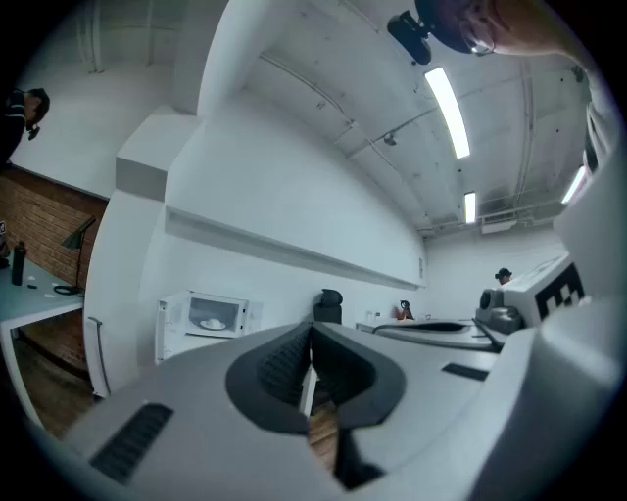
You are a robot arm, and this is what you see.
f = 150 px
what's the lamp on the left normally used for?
it's for lighting up a desk or workspace.
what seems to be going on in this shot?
it's not clear what the task is, but people seem to be working around robot gear in a white room.
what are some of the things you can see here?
people, ceiling lights, a microwave, a desk, a lamp
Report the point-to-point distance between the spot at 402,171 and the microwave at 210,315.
about 3.31 m
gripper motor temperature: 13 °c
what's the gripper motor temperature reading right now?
it's reading 13 °c.
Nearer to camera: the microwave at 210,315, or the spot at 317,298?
the microwave at 210,315
